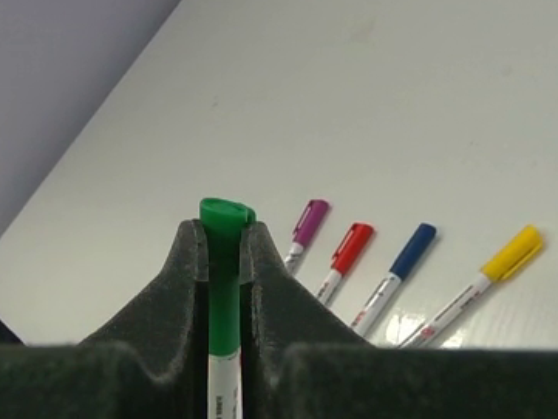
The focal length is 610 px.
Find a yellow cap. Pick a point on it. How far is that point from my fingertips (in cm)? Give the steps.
Where the fingertips would meet: pixel (226, 235), depth: about 15.0 cm
Yellow cap: pixel (524, 246), depth: about 35.8 cm
Forward = object depth - fingertip depth = 35.8 - 15.0 = 20.8 cm
Right of the fingertips: about 17.5 cm
Down from the fingertips: about 2.9 cm
Total distance = sqrt(forward^2 + right^2 + down^2) = sqrt(20.8^2 + 17.5^2 + 2.9^2) = 27.3 cm
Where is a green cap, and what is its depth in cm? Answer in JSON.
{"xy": [223, 217], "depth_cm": 13.8}
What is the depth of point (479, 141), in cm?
43.5
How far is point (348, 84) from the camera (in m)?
0.56
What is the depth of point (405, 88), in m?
0.51
